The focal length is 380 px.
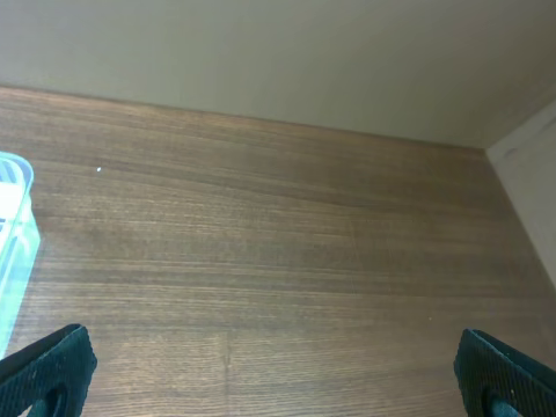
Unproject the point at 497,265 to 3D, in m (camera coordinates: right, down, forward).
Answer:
(0.310, 0.081, 0.532)

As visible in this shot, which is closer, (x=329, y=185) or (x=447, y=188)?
(x=329, y=185)

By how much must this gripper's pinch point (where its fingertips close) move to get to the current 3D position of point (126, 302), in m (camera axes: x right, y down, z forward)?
(-0.138, 0.053, 0.250)

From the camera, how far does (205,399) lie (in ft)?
1.068

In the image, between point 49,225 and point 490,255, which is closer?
point 49,225

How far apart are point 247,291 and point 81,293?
155mm

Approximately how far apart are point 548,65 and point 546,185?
177 mm

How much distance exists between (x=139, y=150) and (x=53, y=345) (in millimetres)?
386

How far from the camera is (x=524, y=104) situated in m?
0.573

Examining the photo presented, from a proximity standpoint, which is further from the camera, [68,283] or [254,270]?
[254,270]

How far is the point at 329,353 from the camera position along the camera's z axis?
38.4cm

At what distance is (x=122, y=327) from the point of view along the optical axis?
333 millimetres

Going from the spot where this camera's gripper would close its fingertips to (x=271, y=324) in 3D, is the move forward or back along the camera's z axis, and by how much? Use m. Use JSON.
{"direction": "forward", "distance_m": 0.284}

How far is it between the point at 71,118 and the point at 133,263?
0.636ft

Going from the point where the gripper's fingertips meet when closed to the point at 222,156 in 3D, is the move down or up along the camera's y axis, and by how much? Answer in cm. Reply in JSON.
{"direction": "up", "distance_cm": 9.9}

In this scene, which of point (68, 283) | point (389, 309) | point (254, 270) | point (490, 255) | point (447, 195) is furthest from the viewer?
point (447, 195)

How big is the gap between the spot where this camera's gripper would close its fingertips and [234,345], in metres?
0.282

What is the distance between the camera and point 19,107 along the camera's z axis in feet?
1.349

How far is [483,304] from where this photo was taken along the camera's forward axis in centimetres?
48.6

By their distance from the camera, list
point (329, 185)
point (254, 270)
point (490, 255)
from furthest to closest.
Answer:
point (490, 255), point (329, 185), point (254, 270)

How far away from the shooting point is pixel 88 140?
16.44 inches

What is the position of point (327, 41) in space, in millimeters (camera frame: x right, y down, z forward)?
(56, -190, 426)

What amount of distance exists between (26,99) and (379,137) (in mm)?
478

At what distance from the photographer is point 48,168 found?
1.264 feet

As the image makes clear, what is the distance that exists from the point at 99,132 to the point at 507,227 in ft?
1.947

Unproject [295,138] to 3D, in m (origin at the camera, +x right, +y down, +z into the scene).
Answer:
(0.025, -0.098, 0.528)

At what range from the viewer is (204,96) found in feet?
1.558
